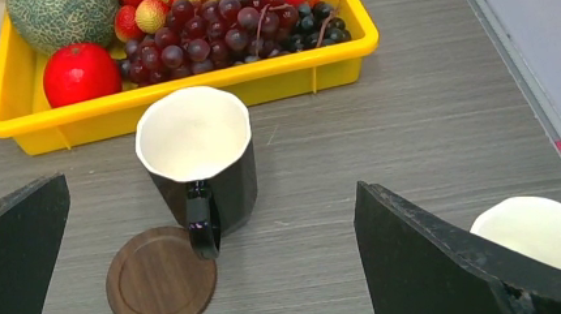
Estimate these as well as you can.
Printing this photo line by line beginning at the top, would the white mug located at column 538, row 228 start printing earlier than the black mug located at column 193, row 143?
no

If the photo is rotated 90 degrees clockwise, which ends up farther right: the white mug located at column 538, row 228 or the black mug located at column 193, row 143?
the black mug

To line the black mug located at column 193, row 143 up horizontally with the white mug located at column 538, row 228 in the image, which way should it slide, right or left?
right

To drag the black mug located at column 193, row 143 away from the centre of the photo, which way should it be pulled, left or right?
left

